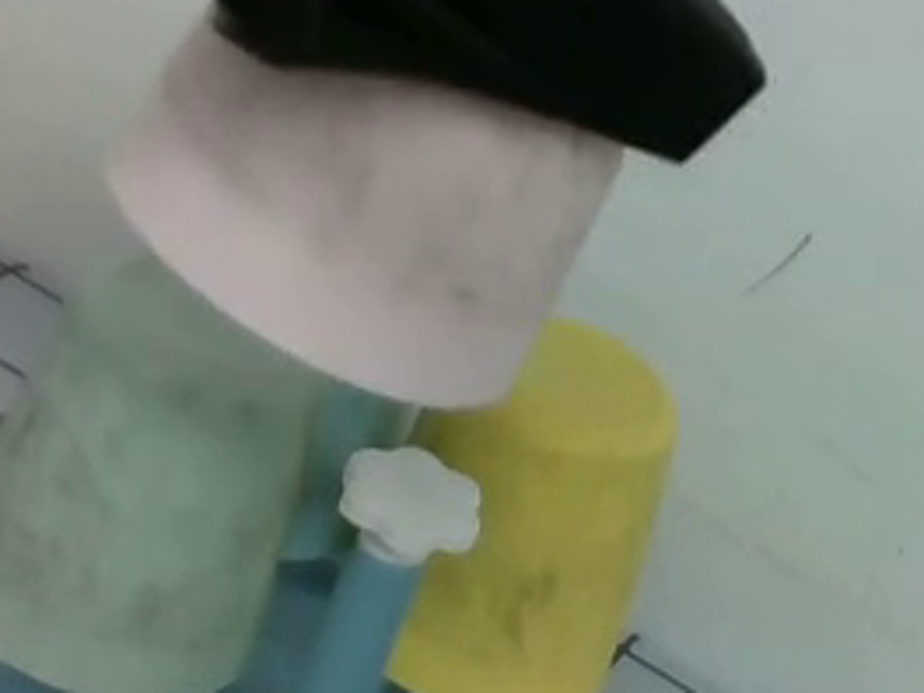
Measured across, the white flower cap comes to 2.6 centimeters.
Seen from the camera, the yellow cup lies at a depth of 44.4 centimeters.
